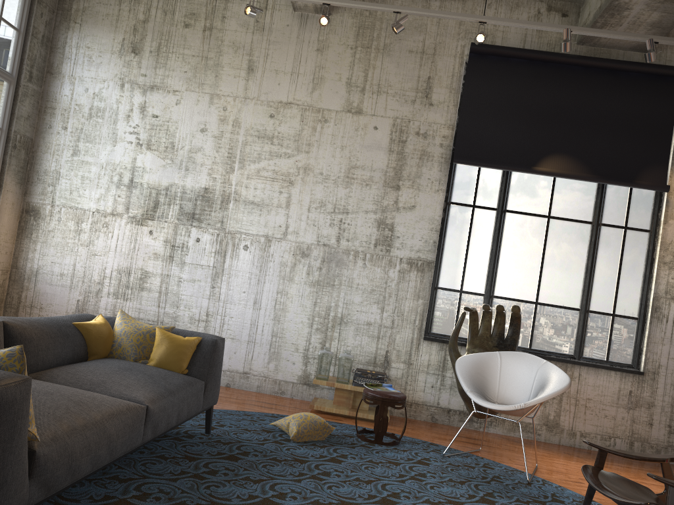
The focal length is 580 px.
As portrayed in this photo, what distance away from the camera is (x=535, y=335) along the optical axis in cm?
688

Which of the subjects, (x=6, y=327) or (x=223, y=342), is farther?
(x=223, y=342)

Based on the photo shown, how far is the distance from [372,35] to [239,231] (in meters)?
2.88

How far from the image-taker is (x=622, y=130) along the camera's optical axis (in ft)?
22.3

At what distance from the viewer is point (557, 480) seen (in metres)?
5.09

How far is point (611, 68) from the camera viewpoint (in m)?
6.76

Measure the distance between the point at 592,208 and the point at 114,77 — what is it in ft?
19.9

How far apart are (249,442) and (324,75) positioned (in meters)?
4.49

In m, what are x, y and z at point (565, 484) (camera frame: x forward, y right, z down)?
(5.01, 1.96, 1.84)

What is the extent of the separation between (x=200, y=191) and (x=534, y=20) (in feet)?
14.8

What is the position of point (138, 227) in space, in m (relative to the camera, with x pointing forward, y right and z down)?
(7.19, -2.45, -0.54)

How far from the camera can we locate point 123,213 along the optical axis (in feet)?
23.7

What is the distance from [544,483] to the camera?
4930 millimetres

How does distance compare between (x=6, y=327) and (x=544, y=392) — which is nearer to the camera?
(x=6, y=327)

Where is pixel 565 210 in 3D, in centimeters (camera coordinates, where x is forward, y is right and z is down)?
(692, 271, -73)

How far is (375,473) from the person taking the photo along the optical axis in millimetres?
4463

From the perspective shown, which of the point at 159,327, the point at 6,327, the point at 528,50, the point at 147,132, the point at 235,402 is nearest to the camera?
the point at 6,327

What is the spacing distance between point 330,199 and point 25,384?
5093mm

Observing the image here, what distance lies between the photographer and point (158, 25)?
7.30 metres

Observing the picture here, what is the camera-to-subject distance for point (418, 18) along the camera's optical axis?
23.2ft

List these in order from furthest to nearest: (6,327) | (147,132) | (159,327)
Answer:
(147,132)
(159,327)
(6,327)

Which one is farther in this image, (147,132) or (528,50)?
(147,132)

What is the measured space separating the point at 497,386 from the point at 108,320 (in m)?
3.58
